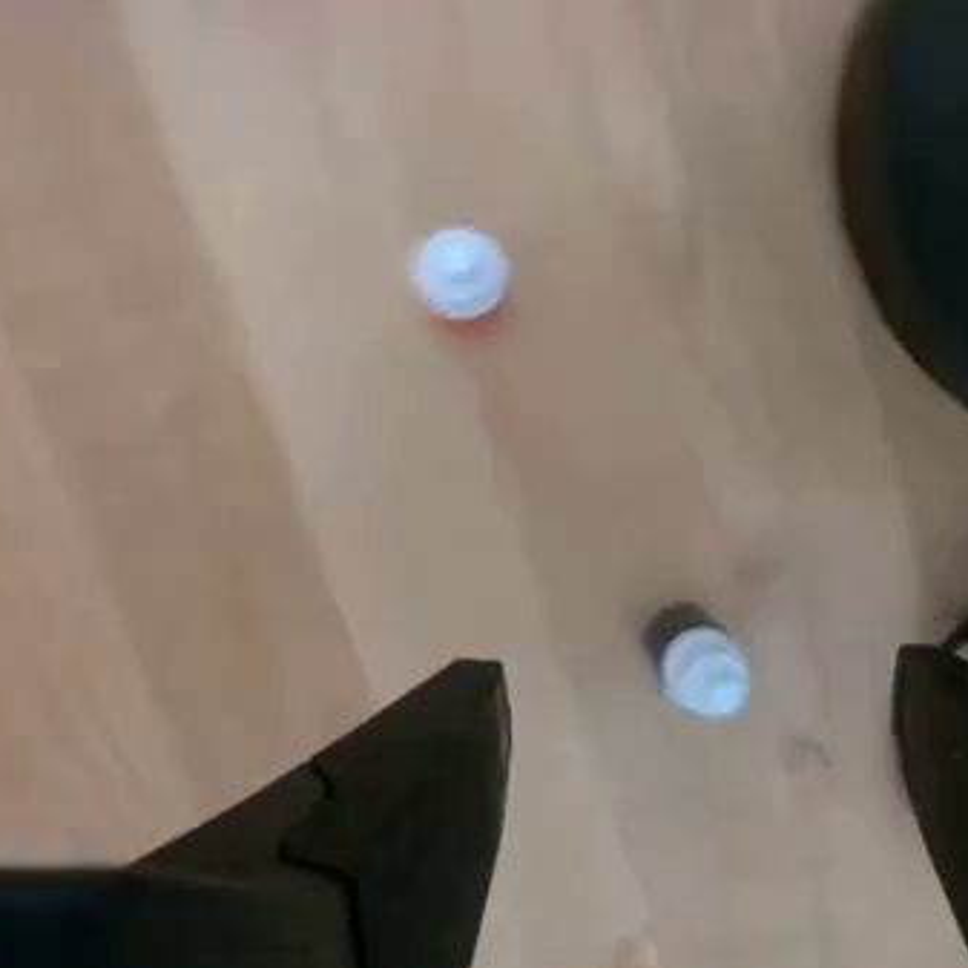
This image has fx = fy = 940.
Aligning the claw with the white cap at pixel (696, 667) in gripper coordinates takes 0.6cm to the right and 4.0cm down.
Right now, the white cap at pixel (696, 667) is 8.3cm from the gripper tips.
